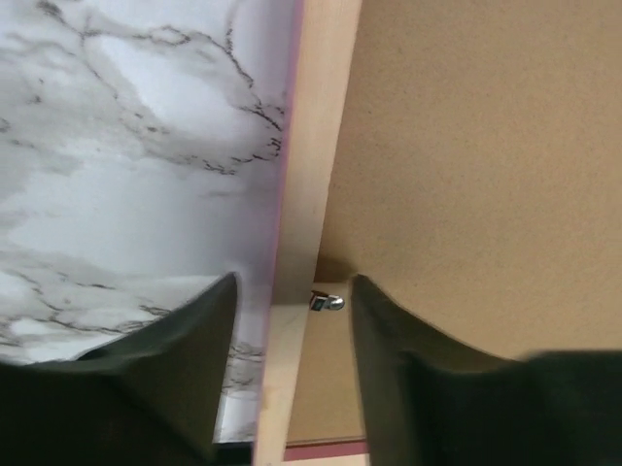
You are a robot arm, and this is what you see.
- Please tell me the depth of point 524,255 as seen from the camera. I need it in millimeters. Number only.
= 173
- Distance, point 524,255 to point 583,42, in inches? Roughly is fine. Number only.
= 3
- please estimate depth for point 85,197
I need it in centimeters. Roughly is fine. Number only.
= 13
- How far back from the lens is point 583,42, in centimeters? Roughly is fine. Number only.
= 13
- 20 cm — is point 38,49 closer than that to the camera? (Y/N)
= Y
